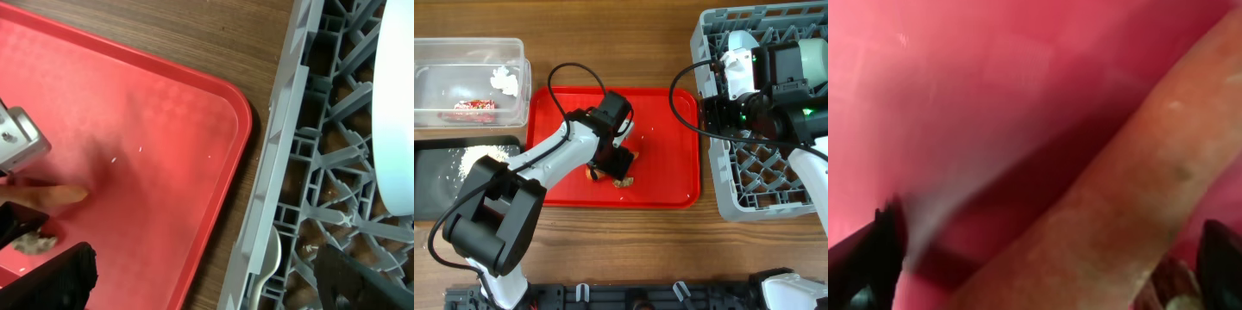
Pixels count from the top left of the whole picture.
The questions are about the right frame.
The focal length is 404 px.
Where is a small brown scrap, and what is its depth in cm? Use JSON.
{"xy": [1179, 300], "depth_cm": 9.5}
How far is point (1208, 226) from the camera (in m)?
0.09
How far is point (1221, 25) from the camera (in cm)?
8.6
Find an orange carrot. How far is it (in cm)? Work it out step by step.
Pixel: (1149, 184)
Edges: (1101, 151), (1182, 228)
Span in pixels = sqrt((1182 - 1101)^2 + (228 - 151)^2) = 112 px
Physical span: about 2.2 cm
Depth = focal length * physical span / span in pixels = 404 * 2.2 / 112 = 7.9 cm
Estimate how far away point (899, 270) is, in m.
0.10
